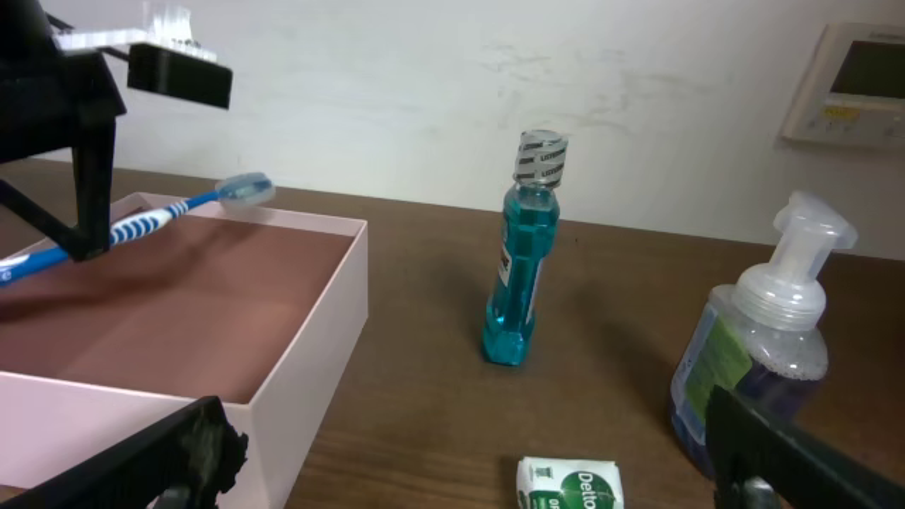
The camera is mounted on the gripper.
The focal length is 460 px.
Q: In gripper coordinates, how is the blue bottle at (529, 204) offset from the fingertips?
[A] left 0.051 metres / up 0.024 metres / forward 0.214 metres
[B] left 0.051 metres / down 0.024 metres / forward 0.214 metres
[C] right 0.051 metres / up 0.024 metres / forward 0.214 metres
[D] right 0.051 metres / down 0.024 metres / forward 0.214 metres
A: D
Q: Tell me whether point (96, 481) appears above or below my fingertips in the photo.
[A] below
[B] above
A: A
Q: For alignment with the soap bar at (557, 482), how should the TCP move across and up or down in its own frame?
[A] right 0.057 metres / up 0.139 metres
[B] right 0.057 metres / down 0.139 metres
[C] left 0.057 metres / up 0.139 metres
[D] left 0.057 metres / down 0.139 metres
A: B
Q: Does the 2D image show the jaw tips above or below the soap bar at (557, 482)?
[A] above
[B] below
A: A
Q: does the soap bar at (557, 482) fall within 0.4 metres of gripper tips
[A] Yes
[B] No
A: A
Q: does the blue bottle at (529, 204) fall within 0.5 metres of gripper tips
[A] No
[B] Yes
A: B
